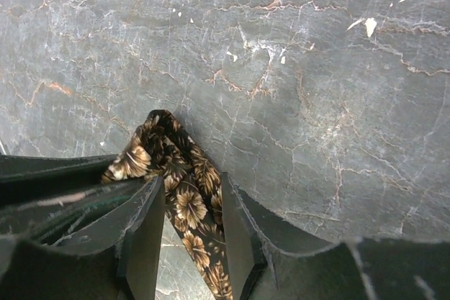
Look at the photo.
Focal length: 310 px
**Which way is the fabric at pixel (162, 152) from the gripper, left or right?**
left

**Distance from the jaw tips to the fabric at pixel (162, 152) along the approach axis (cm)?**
4.0 centimetres

